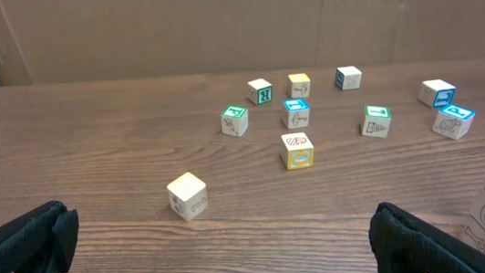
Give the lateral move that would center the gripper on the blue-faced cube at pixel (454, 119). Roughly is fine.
It comes to 30 cm right.
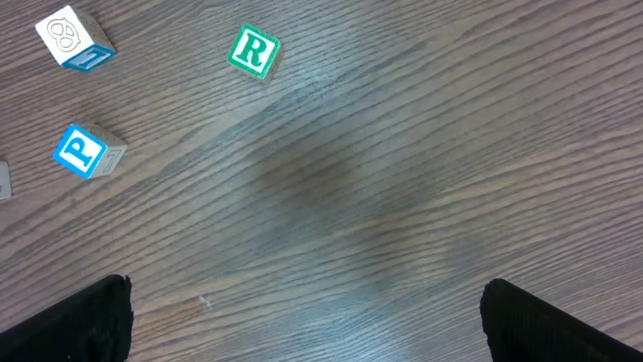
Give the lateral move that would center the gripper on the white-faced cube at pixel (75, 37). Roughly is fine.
It comes to 17 cm left.
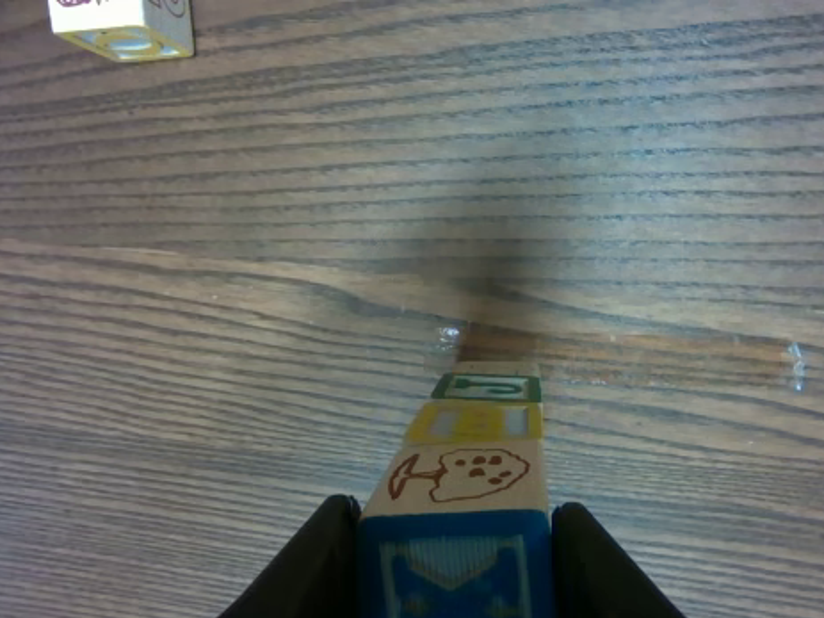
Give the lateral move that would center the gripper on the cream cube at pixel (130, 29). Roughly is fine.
It comes to 11 cm left.
